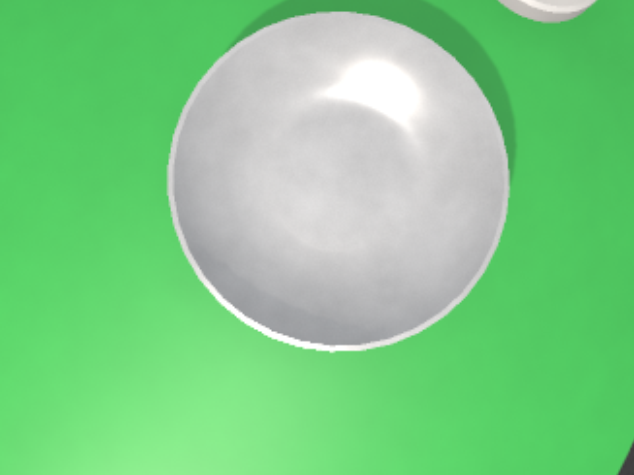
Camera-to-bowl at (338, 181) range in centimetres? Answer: ~36.0 centimetres
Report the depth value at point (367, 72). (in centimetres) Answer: ~35.4 centimetres
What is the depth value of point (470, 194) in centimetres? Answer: ~34.7 centimetres
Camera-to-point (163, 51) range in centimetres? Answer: ~36.4 centimetres
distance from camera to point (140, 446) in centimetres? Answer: ~35.5 centimetres
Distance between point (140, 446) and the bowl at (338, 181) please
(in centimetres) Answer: ~19.3 centimetres
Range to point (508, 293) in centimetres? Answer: ~36.5 centimetres
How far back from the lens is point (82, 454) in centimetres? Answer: ~35.3 centimetres
